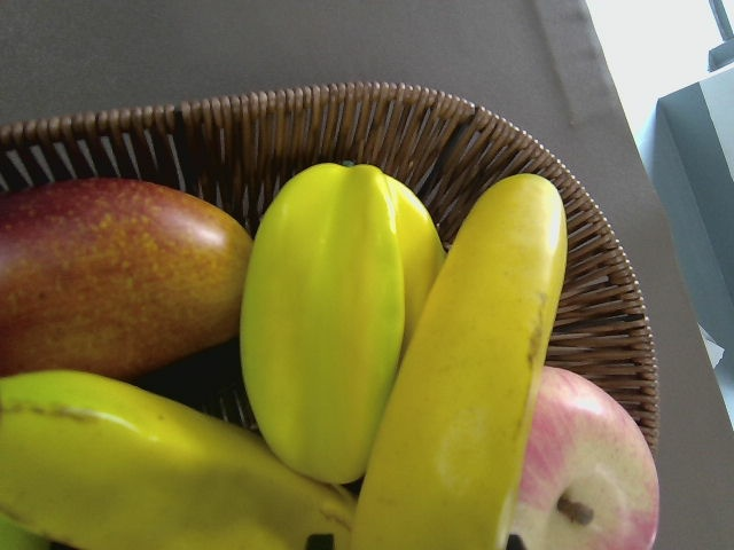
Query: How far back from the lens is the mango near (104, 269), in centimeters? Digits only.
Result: 13.4
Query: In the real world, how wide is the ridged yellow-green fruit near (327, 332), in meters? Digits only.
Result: 0.046
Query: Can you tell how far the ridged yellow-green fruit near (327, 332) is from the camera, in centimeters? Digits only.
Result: 12.9
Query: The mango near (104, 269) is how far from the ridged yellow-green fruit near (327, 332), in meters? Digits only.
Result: 0.059
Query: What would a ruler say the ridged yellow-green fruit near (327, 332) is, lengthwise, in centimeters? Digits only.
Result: 8.1
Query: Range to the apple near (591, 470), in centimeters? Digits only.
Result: 14.6
